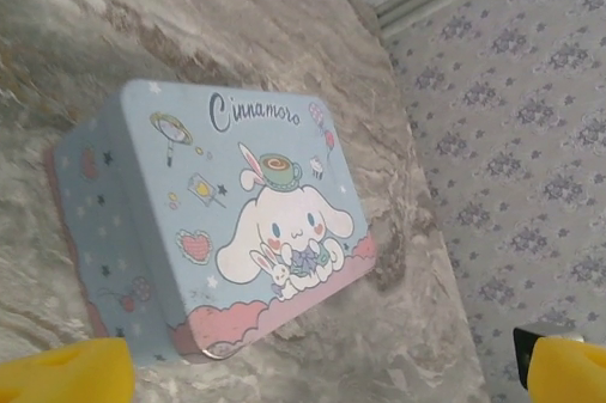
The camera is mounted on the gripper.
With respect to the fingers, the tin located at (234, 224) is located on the left.
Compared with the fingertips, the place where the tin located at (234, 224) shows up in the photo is higher.
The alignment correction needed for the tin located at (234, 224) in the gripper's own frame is 4 centimetres to the left and 5 centimetres down.
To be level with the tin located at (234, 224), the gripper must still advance 13 centimetres.
